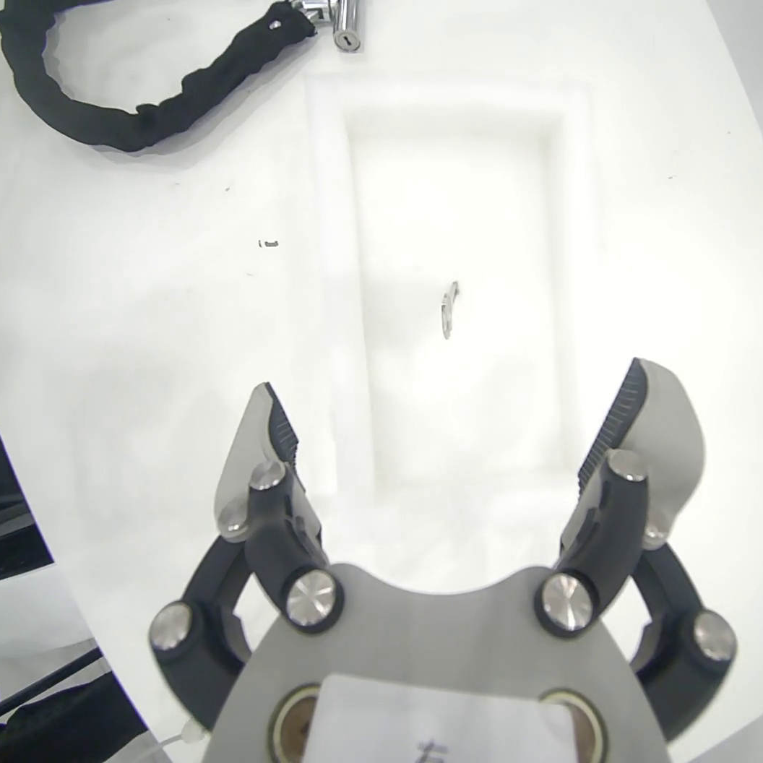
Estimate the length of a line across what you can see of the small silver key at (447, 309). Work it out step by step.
Physical size ≈ 3.3 cm
Endpoints: (443, 335), (453, 281)
Size in the image = √((453 − 443)² + (335 − 281)²) = 55 px
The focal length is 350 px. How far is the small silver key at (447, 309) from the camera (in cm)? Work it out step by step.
Depth = focal length × physical size ÷ size in the image = 350 × 3.3 ÷ 55 = 21.0 cm
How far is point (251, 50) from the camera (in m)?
0.200
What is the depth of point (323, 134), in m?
0.215
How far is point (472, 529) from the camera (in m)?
0.230
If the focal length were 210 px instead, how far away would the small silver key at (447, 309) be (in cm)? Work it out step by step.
Depth = focal length × physical size ÷ size in the image = 210 × 3.3 ÷ 55 = 12.6 cm
